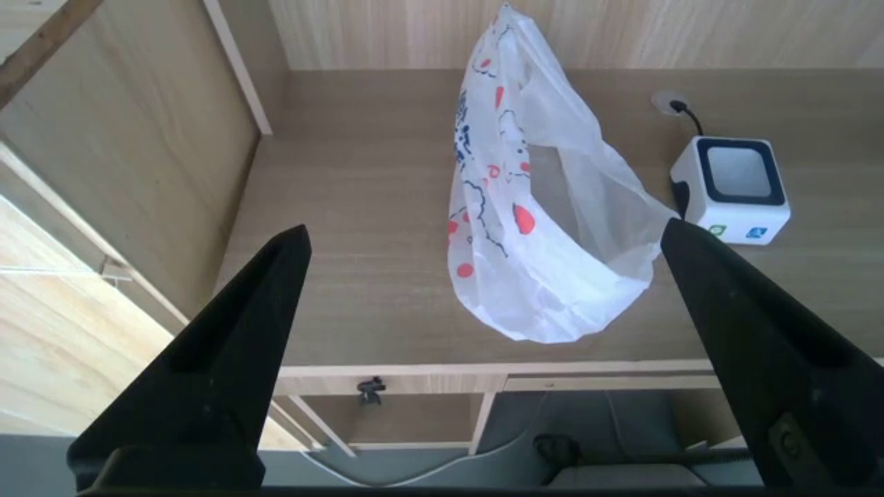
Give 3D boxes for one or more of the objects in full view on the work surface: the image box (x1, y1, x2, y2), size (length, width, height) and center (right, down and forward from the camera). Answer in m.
1. white plastic bag: [448, 6, 674, 342]; [0.343, 0.231, 0.161]; [0.129, -0.079, 0.495] m

